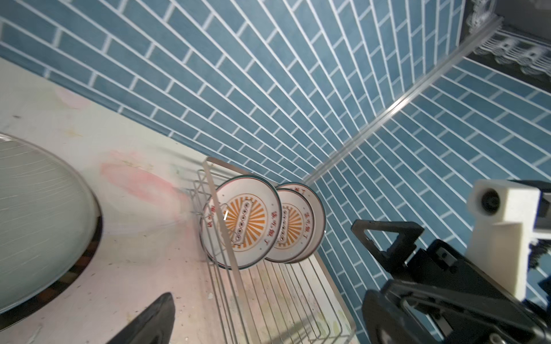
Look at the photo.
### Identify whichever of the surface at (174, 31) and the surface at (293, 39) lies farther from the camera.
The surface at (293, 39)

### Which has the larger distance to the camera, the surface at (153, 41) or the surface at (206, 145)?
The surface at (206, 145)

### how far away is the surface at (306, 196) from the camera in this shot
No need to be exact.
505 mm

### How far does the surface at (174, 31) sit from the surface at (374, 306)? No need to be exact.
538 mm

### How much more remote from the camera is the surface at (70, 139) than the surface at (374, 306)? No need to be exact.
252 mm

